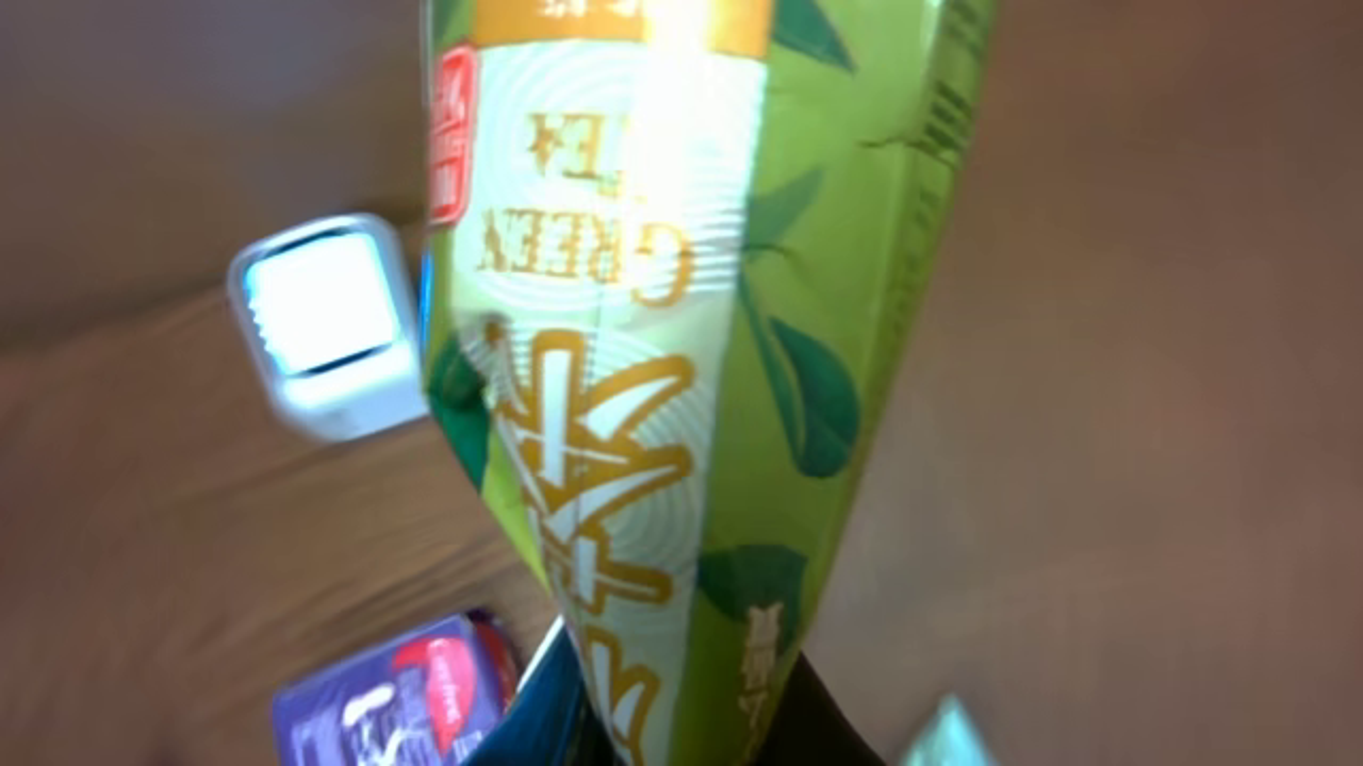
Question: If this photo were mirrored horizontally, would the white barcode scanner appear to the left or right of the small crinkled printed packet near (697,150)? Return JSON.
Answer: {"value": "right"}

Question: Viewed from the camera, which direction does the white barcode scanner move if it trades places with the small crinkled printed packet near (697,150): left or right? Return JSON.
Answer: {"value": "right"}

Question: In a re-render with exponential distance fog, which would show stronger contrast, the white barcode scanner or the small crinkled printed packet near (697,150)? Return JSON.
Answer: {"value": "the small crinkled printed packet"}

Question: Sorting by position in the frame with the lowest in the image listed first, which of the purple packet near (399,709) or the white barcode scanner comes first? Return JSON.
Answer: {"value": "the purple packet"}

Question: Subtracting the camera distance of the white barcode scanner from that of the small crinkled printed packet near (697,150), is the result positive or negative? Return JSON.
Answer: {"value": "negative"}

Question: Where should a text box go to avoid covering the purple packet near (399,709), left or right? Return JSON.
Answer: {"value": "right"}

